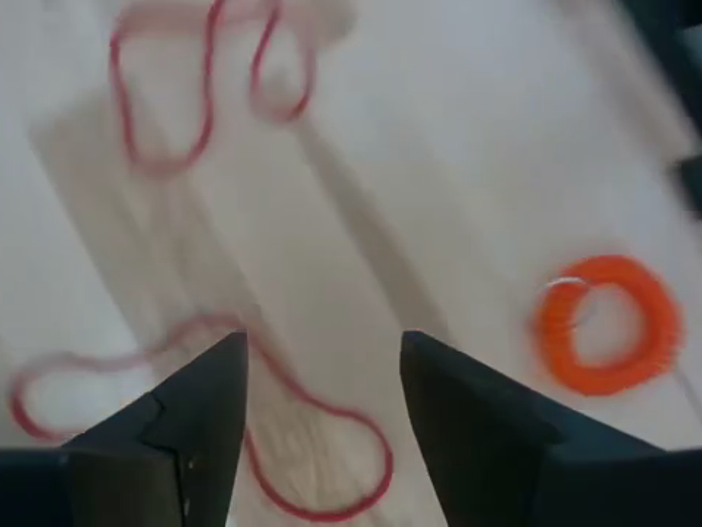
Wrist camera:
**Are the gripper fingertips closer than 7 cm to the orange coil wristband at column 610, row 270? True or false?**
False

